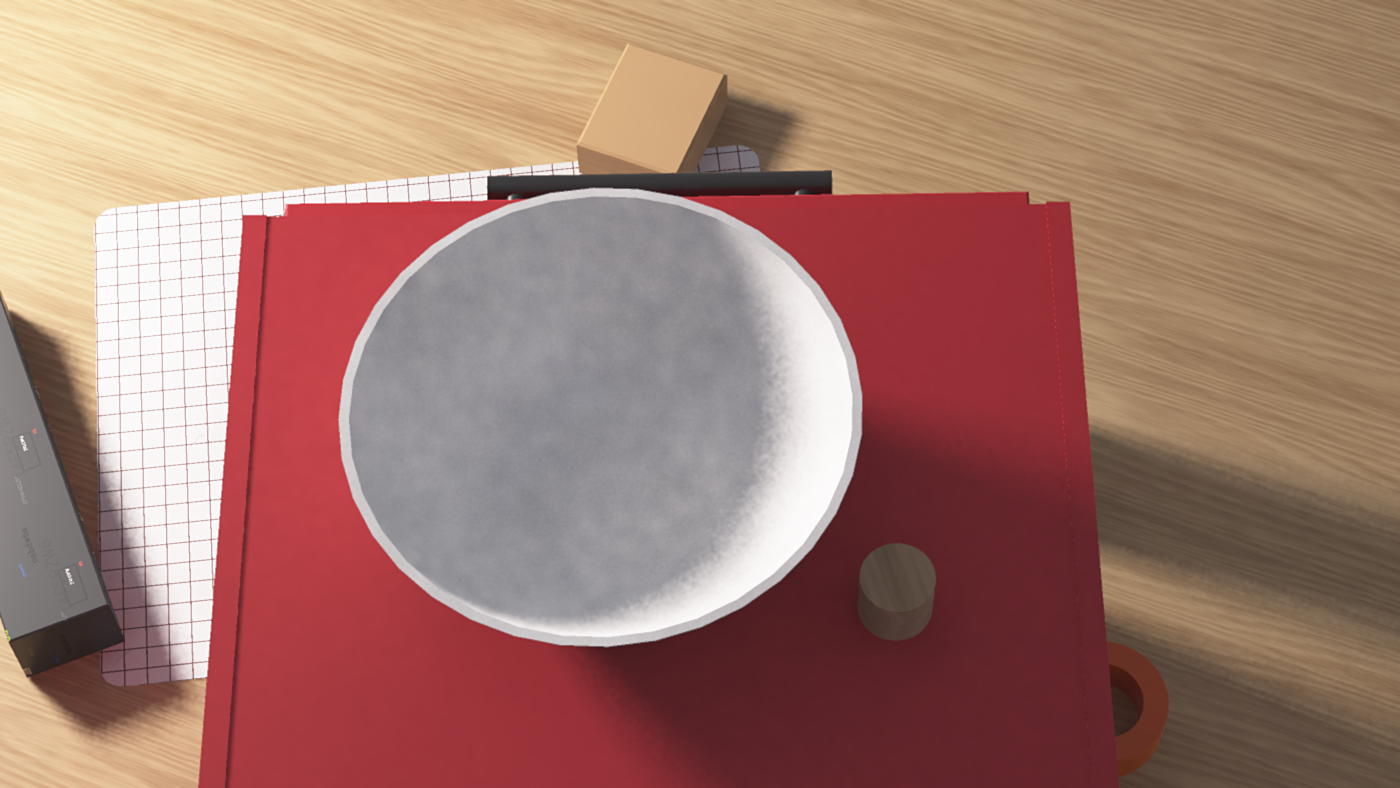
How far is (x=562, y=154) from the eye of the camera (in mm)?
1333

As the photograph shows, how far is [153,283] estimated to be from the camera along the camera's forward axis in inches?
51.29

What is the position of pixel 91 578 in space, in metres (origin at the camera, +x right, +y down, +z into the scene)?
(-0.244, 0.074, 1.193)

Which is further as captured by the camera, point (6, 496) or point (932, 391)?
point (6, 496)

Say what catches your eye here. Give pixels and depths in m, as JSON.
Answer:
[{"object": "block", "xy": [652, 116], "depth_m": 1.312}]

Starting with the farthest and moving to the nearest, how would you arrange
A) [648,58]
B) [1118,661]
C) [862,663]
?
1. [648,58]
2. [1118,661]
3. [862,663]

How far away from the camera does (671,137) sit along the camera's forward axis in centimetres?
130.6

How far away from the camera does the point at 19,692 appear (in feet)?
3.966

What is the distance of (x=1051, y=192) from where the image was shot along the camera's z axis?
1320 millimetres

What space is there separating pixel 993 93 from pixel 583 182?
0.365 meters

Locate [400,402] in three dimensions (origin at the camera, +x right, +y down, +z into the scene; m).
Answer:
(-0.091, 0.003, 0.909)

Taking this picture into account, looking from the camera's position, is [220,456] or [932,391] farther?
[220,456]

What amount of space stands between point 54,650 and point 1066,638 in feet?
1.582

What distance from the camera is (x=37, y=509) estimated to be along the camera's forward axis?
1.209 metres

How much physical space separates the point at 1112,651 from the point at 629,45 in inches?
13.95

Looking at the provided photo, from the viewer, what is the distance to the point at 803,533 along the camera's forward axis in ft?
2.859

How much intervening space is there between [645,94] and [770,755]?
504 mm

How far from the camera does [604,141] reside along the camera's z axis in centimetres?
130.6
